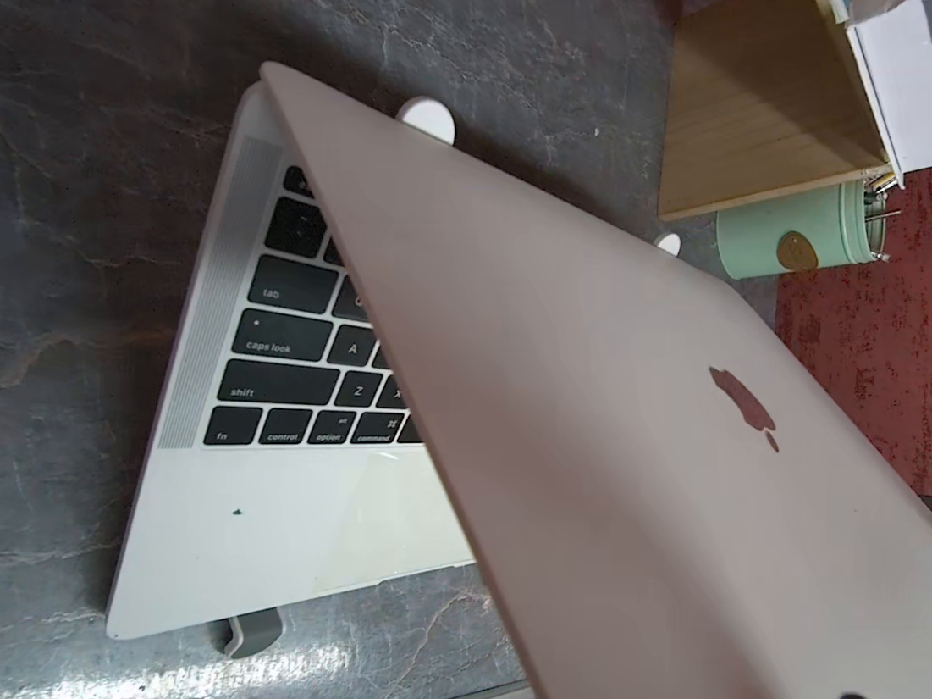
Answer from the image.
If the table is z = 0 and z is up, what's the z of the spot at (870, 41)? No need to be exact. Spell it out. Twenty-two centimetres.
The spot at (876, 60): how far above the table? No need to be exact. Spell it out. Twenty-two centimetres.
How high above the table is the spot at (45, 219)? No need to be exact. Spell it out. Zero centimetres.
